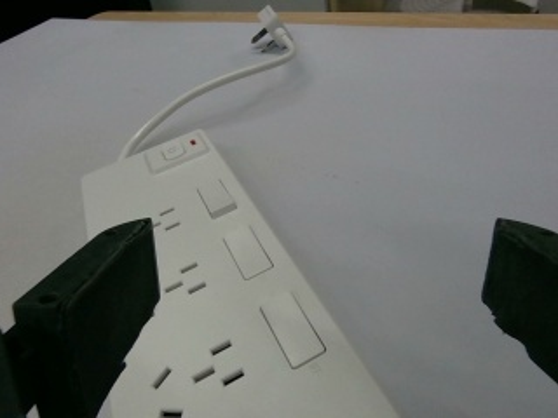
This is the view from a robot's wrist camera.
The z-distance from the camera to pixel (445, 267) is 176 millimeters.
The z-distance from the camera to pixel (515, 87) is 269 millimeters.
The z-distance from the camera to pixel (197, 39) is 452 millimeters.
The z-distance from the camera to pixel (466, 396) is 137 millimeters.
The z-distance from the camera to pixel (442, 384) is 141 millimeters.
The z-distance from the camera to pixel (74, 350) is 63 millimeters.
